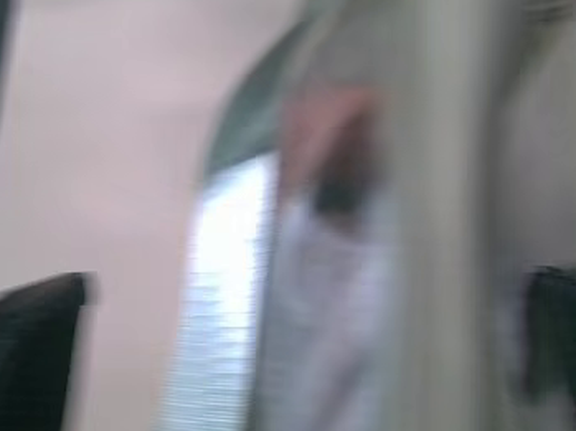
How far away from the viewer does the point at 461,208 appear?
0.338 ft

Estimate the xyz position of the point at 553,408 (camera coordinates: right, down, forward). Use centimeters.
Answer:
(3.7, 2.7, 9.3)

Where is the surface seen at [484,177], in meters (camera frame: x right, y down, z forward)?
(0.031, -0.006, 0.106)

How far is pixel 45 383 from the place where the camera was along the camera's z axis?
0.251ft

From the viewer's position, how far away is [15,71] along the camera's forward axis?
0.28 meters

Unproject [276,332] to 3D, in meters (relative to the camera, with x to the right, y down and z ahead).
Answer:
(-0.002, 0.024, 0.131)

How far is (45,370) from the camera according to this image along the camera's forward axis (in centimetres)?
7.7

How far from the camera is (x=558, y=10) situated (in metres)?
0.12

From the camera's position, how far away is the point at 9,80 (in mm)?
280

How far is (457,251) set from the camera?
0.10 metres

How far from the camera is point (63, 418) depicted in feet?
0.28

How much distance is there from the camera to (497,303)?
0.10 metres
